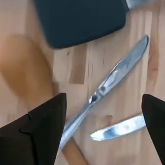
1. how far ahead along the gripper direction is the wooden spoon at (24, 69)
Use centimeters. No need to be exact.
13
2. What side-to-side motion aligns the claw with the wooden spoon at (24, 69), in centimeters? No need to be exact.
11 to the left
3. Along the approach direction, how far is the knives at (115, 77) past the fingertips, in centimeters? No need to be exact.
13
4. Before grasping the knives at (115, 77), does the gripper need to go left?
no
